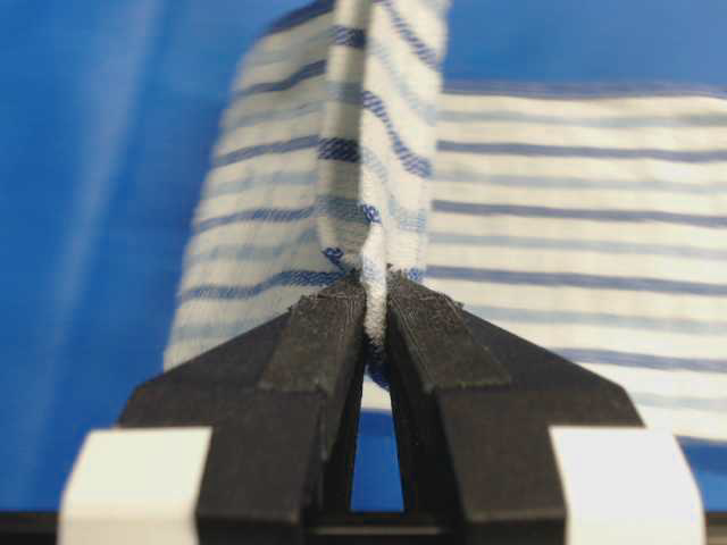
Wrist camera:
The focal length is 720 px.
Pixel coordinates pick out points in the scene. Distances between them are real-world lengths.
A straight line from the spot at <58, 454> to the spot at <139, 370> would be four centimetres long.
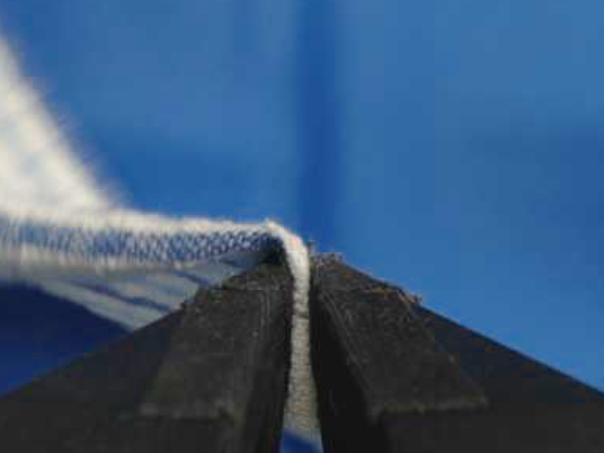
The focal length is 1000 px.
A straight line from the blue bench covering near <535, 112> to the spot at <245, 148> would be nine centimetres long.
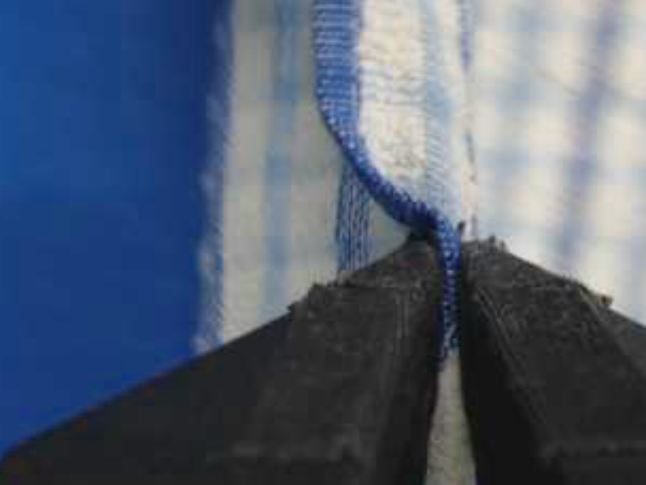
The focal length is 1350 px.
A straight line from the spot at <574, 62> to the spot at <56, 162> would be nine centimetres long.
